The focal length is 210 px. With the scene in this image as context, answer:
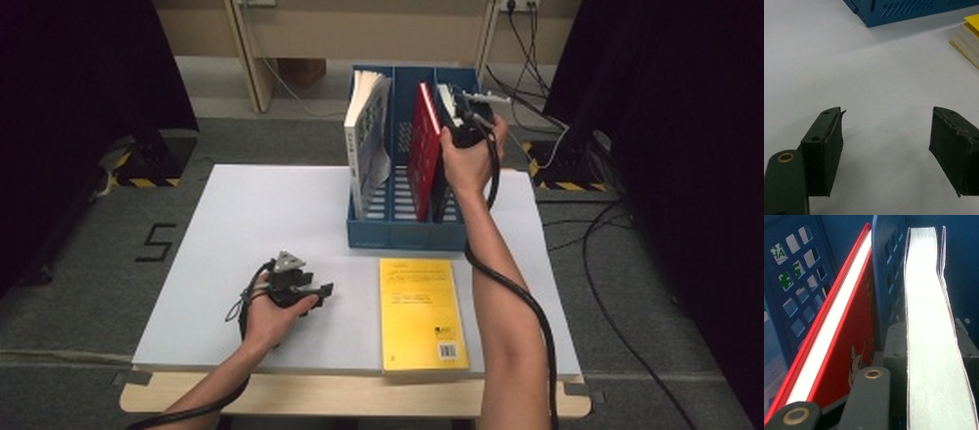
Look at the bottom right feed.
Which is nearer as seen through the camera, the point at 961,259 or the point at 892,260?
the point at 892,260

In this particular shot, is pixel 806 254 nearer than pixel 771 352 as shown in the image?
Yes

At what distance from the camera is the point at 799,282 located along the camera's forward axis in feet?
0.62

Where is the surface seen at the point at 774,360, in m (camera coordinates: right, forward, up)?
(-0.093, 0.222, -0.037)

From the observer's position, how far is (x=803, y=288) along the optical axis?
0.655 ft

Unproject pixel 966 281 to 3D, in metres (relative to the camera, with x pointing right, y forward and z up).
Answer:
(0.094, 0.199, 0.040)

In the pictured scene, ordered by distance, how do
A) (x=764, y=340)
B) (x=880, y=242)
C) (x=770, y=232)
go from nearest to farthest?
(x=880, y=242) < (x=770, y=232) < (x=764, y=340)

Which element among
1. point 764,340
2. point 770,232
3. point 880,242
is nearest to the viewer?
point 880,242

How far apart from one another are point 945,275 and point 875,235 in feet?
0.37

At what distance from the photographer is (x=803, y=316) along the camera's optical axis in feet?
0.64

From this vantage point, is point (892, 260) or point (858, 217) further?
point (858, 217)

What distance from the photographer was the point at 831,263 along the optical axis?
224 mm

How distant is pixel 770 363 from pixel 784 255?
105mm

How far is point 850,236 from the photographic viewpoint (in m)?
0.21

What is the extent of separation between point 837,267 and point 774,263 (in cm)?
7.7

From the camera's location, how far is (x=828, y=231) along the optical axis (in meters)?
0.21

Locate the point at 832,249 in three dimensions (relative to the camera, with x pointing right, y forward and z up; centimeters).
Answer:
(-3.7, 21.9, 7.2)

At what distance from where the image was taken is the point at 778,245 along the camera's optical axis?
0.17 m

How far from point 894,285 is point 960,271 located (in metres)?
0.08

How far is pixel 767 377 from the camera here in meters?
0.22

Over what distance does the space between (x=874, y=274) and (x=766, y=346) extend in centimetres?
14.5

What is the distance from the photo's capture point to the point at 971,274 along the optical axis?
0.19 metres

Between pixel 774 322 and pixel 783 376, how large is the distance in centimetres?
9.1
